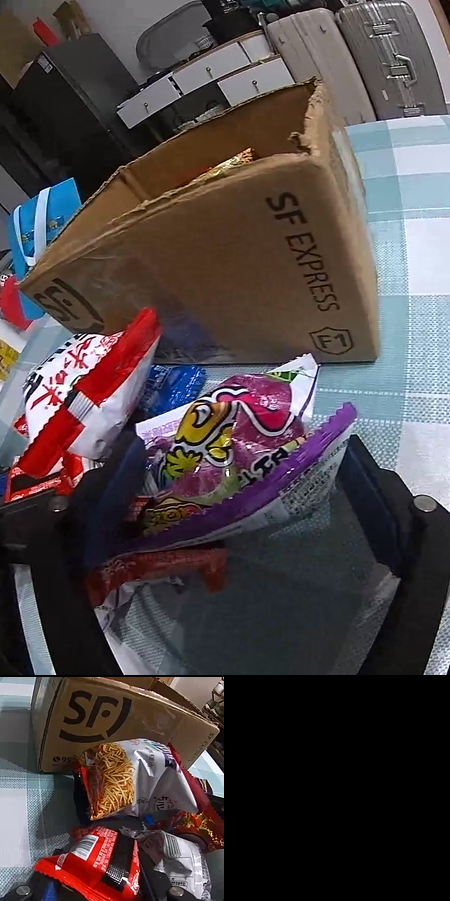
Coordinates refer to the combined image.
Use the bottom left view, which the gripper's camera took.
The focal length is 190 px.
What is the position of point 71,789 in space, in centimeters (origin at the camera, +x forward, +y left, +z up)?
(23.0, 5.0, 0.0)

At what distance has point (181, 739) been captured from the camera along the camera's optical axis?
253 mm

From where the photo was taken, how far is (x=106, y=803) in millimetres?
143

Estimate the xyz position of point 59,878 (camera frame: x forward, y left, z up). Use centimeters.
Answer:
(8.1, 2.5, -4.3)

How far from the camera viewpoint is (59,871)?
0.276 feet

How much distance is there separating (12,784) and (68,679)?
133mm

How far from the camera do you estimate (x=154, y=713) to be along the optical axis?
204 millimetres

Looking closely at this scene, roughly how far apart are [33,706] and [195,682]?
294.5cm

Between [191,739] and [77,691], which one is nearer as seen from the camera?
[77,691]

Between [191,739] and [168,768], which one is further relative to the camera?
[191,739]

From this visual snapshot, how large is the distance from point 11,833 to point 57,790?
7.9cm

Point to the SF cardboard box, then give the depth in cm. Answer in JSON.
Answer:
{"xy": [106, 716], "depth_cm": 18.8}

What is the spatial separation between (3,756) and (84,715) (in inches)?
5.02

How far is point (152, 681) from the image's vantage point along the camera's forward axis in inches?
14.29

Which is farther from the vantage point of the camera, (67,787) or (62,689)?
(67,787)

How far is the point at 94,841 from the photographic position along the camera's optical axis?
0.113 metres

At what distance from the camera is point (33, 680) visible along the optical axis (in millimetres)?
451

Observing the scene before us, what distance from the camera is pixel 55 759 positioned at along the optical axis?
0.708ft
